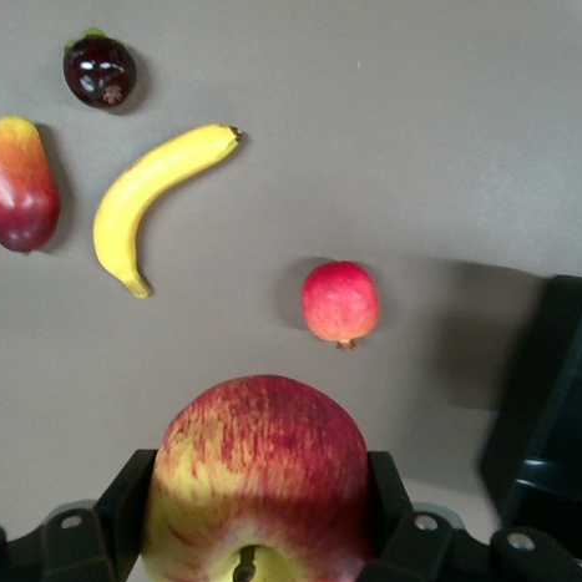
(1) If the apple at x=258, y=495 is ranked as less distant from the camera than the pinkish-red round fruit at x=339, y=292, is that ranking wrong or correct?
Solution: Correct.
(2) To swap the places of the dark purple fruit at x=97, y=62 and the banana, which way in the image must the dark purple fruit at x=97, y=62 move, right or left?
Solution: Right.
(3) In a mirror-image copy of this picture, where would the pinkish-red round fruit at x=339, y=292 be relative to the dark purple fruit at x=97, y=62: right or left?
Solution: Left.
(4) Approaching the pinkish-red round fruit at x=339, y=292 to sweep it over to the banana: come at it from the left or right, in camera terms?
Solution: Right.
